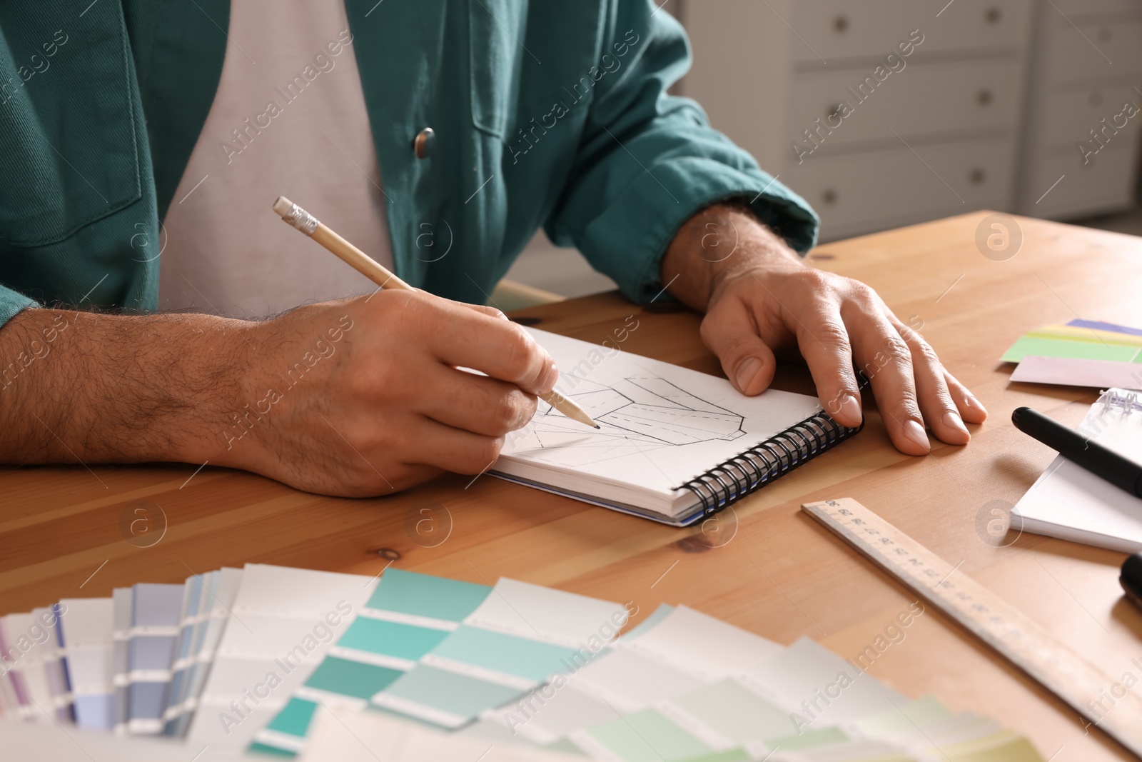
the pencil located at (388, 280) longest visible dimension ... 178 millimetres
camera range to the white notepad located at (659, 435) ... 617 millimetres
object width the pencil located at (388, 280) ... 7 millimetres
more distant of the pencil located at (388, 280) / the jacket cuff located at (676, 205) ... the jacket cuff
